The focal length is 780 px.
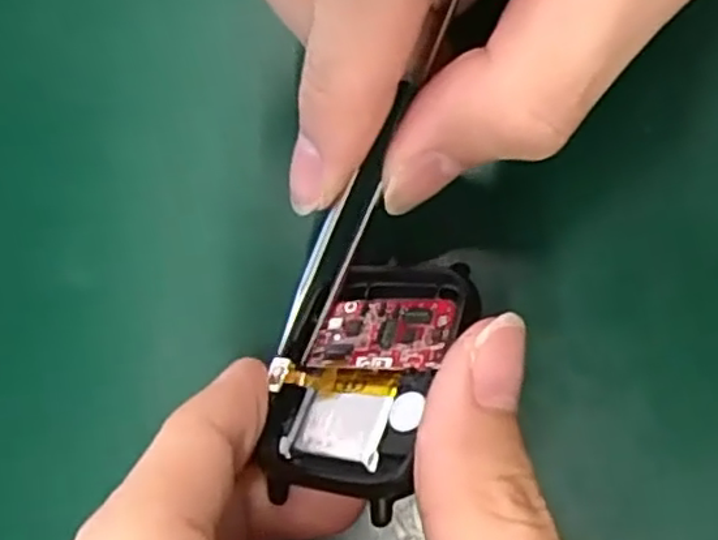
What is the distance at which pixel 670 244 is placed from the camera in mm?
160

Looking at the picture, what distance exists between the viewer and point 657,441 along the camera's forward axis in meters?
0.150

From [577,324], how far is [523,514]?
0.054 m

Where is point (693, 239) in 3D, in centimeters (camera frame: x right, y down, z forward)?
(7.0, -0.6, 16.1)

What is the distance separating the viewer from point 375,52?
0.122 m

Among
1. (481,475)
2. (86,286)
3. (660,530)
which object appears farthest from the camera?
(86,286)

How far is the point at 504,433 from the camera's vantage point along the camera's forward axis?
0.120 metres

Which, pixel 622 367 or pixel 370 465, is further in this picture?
pixel 622 367

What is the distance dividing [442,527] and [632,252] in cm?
7.6

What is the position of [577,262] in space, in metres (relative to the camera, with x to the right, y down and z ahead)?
(0.045, -0.001, 0.160)

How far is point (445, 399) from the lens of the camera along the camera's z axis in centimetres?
12.1

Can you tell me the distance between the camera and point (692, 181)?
0.528ft

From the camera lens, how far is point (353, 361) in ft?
0.479

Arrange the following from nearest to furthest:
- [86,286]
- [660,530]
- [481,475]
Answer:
[481,475]
[660,530]
[86,286]

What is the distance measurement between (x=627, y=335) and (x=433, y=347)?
0.045m

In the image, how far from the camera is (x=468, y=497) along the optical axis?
4.48 inches

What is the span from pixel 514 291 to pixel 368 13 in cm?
6.7

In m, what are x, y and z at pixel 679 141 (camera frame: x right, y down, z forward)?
(0.067, -0.027, 0.161)

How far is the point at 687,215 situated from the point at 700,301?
0.71 inches

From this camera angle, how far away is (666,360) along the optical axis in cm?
15.5

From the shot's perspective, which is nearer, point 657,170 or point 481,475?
point 481,475

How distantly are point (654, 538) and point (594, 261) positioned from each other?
0.179ft
